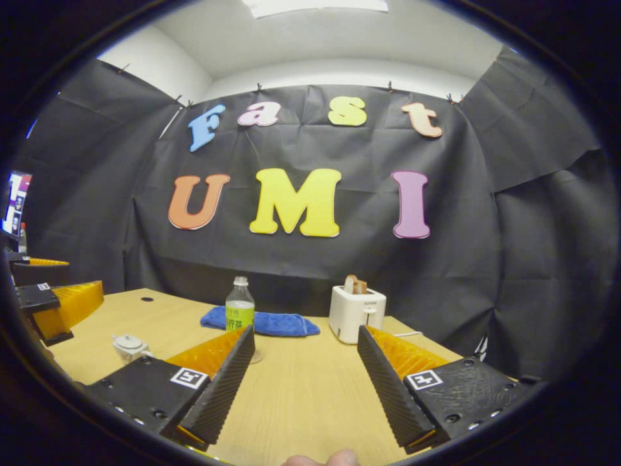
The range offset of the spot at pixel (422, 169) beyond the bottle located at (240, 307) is 37.3 cm.
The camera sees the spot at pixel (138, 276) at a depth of 83.0 cm.
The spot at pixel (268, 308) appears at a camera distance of 77.3 cm.
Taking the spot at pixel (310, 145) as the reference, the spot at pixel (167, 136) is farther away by 16.9 cm.
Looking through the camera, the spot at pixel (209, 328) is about 52.6 cm away.
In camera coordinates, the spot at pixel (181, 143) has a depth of 102.2 cm.
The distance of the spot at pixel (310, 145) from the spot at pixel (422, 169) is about 51.7 cm.
